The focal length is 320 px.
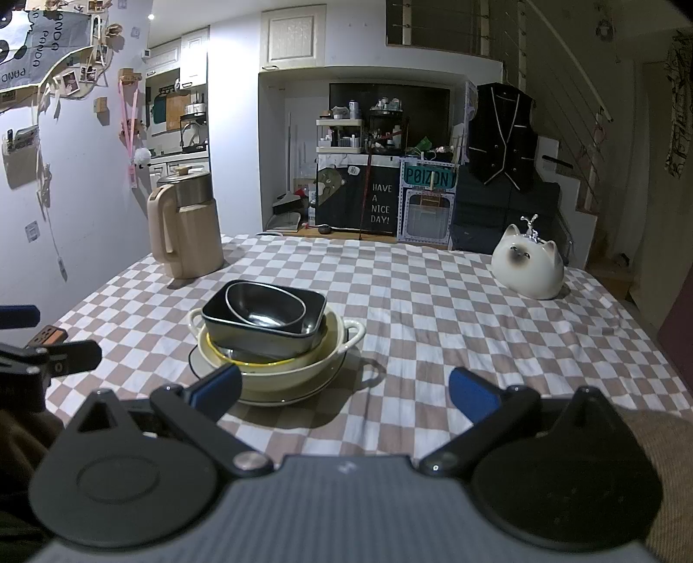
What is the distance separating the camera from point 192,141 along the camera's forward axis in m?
2.400

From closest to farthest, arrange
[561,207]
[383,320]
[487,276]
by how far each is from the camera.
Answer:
[383,320], [487,276], [561,207]

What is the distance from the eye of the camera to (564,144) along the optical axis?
1.680m

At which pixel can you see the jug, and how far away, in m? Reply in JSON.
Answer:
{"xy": [184, 228], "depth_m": 0.601}

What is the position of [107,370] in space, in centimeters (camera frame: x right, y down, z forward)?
(-36.4, 11.7, 37.8)

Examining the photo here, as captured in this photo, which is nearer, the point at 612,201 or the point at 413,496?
the point at 413,496

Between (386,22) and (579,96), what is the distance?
55.33 inches

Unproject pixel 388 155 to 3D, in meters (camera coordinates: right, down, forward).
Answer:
(0.281, -0.951, 2.074)

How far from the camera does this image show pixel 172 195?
567 millimetres

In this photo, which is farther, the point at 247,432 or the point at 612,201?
the point at 612,201

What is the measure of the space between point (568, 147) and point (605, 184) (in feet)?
1.662

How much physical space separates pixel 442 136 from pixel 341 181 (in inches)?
33.89

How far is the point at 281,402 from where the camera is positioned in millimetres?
343

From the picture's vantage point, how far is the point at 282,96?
225.1cm

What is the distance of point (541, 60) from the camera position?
1410 mm

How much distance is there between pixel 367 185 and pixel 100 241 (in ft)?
5.708

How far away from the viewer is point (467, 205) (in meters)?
1.994

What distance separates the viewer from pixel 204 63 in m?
1.825
